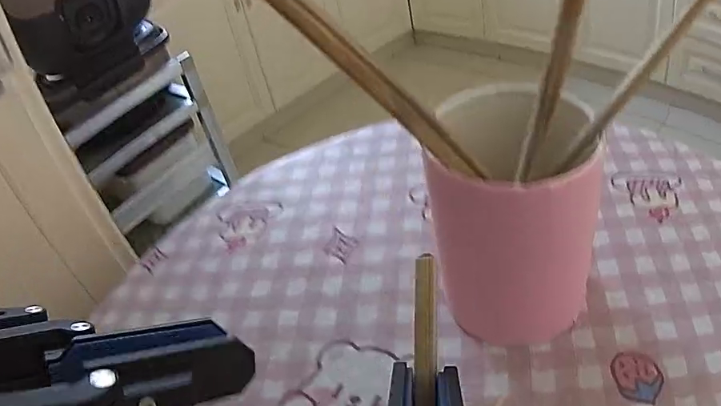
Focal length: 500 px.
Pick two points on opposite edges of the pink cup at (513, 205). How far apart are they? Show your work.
True size ≈ 13.1 cm
Edges: (513, 84), (513, 345)
Apparent size = 345 - 84 = 261 px
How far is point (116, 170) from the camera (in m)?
0.818
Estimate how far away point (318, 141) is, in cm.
172.7
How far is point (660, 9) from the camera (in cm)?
142.4
